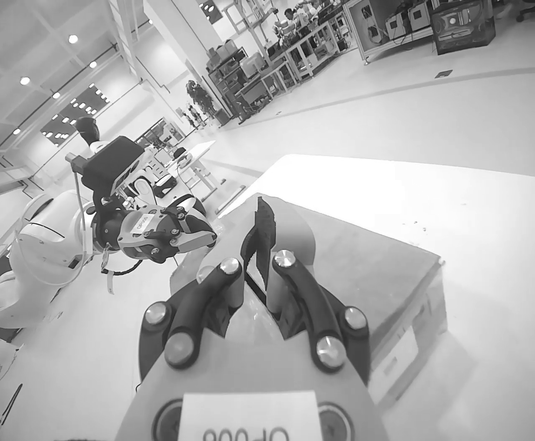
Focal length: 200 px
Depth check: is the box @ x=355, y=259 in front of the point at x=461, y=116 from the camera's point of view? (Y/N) Y
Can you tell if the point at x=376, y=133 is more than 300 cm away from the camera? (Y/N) N
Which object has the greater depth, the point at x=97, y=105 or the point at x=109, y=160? the point at x=97, y=105
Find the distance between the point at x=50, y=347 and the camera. 247 cm
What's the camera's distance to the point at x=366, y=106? 206 cm
